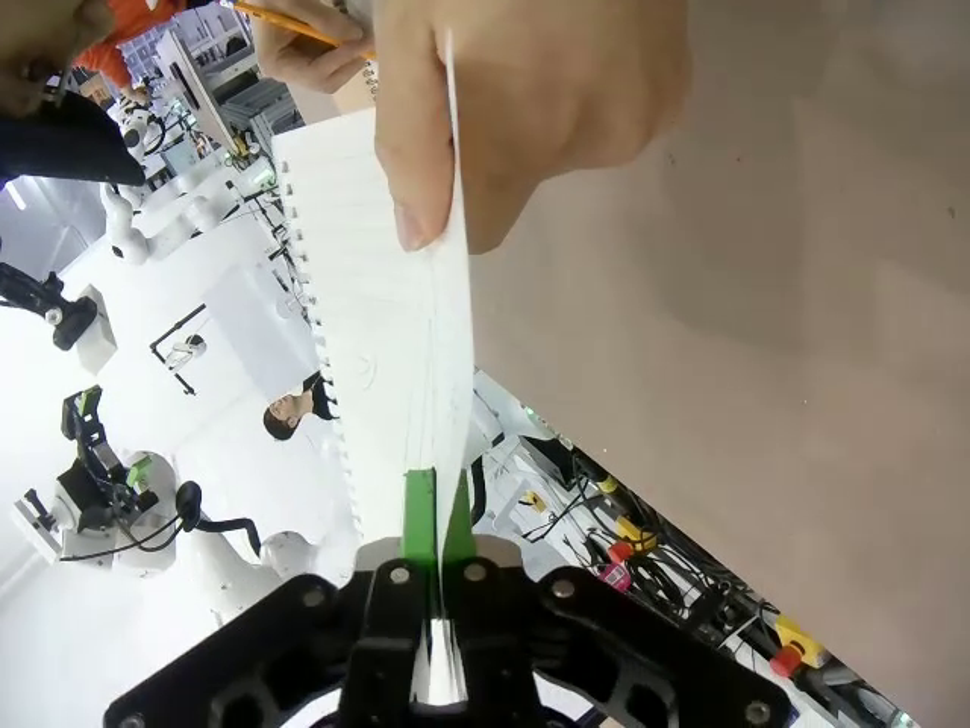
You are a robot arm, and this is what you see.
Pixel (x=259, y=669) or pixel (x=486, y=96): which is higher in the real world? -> Pixel (x=259, y=669).
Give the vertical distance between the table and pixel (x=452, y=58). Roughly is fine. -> 4 in.
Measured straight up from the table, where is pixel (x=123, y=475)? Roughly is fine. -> 16 in.
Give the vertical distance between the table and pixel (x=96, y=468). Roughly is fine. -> 17 in.
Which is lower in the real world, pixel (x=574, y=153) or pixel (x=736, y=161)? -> Pixel (x=736, y=161).
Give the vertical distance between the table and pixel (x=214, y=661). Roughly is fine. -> 9 in.
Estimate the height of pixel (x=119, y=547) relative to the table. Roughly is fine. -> 19 in.
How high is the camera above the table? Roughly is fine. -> 7 in.
